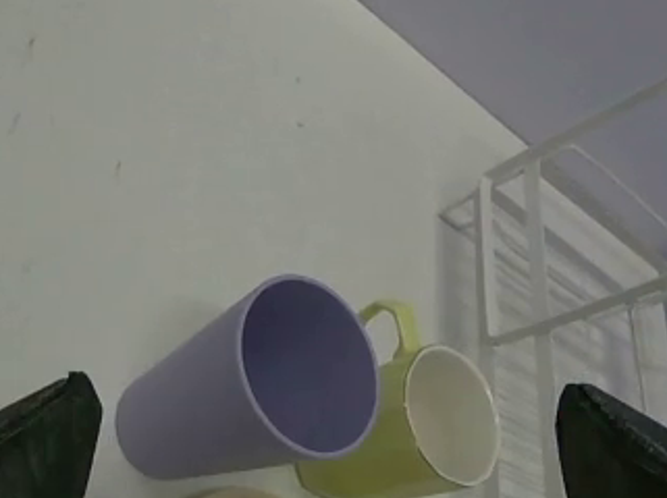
> Would a sideways shift to the camera's left take the gripper toward or away from the mug at <458, 430>?
away from
> Which direction, right or left, would the mug at <458, 430> need to go to end up on the other side of the lavender tumbler at <273, 386> as seen by the camera?
left
